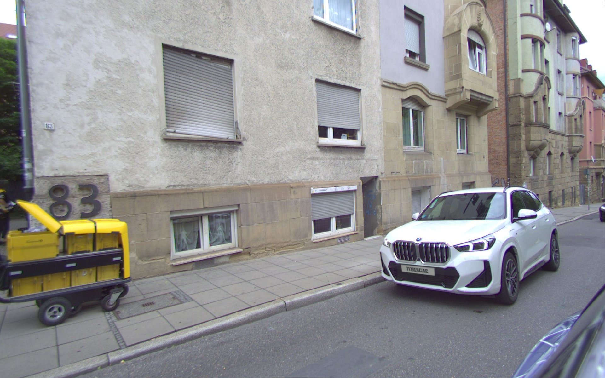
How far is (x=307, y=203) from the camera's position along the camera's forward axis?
786cm

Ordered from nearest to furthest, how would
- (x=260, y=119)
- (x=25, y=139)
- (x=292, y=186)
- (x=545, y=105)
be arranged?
(x=25, y=139)
(x=260, y=119)
(x=292, y=186)
(x=545, y=105)

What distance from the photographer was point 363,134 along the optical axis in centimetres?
947

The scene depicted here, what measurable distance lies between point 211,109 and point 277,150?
1740 millimetres

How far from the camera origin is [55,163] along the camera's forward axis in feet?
15.7

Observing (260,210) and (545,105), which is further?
(545,105)

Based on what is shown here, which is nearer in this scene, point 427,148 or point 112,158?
point 112,158

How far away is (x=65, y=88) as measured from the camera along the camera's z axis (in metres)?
4.84

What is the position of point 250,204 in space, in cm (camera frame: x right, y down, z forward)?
(-104, 40, 683)

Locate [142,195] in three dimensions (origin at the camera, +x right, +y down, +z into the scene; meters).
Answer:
(-2.72, 0.17, 5.46)

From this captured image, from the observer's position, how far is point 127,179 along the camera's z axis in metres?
5.39

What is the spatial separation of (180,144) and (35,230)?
2636mm

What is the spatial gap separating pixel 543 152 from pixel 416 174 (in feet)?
52.9

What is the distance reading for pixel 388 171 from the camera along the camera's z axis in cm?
1017

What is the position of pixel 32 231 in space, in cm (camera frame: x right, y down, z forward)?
(-325, 55, 382)

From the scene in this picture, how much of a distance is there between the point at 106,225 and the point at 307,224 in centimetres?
463

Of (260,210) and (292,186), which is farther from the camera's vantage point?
(292,186)

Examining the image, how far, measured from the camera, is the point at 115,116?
5.29m

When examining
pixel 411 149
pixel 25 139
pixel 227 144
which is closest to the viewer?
pixel 25 139

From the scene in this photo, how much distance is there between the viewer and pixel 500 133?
1963cm

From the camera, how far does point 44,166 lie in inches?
185

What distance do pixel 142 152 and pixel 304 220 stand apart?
154 inches

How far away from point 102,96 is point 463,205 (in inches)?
277
